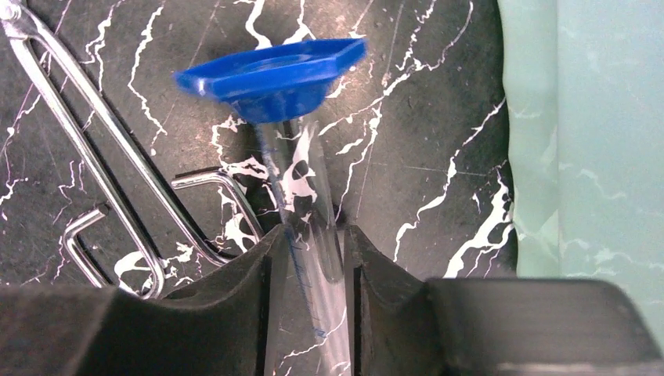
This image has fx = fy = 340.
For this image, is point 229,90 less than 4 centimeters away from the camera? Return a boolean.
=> False
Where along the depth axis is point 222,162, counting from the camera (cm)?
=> 13.8 centimeters.
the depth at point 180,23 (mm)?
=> 117 millimeters.
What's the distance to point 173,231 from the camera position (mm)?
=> 146 millimeters.
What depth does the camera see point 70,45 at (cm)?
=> 11.4 centimeters.
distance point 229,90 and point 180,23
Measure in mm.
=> 49 millimeters.
